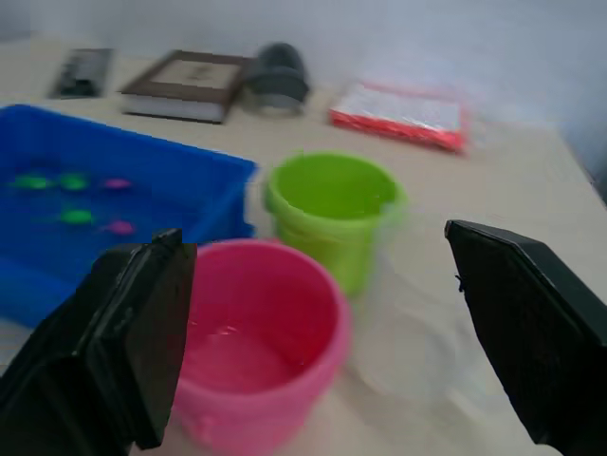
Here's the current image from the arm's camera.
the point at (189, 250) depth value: 9.2cm
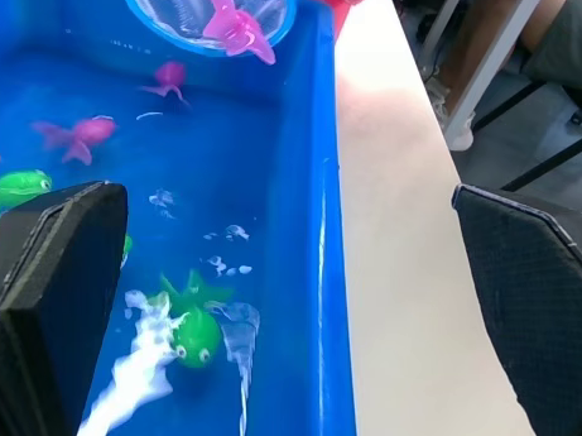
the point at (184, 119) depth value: 27.9cm
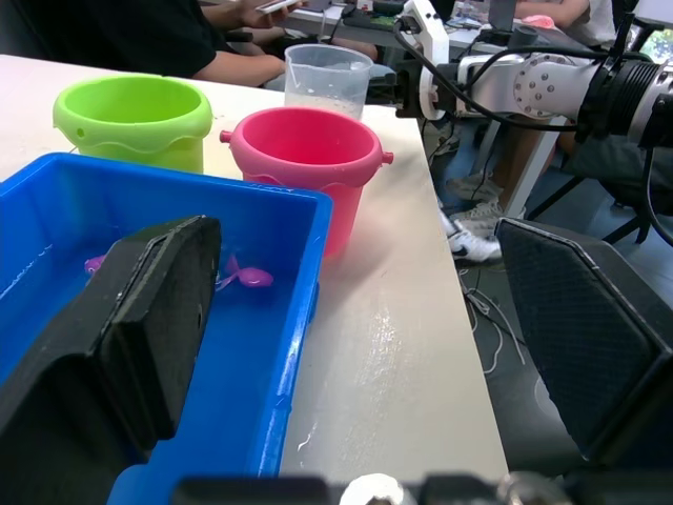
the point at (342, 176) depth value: 27.9cm
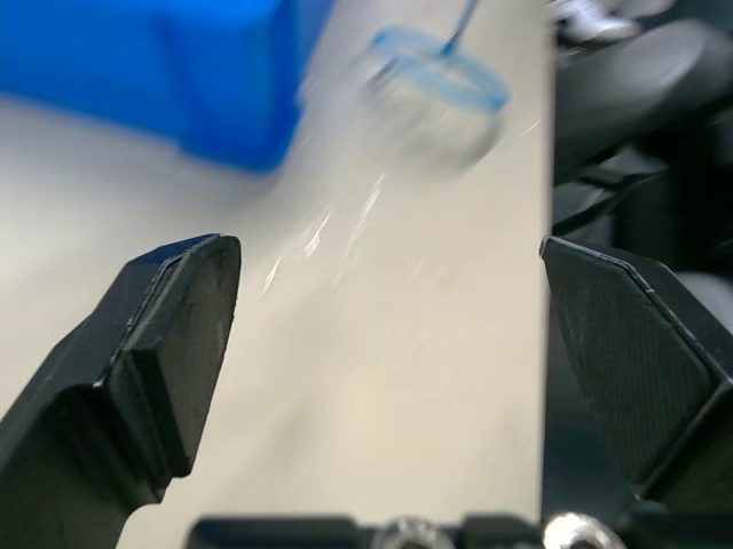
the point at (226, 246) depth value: 8.8cm
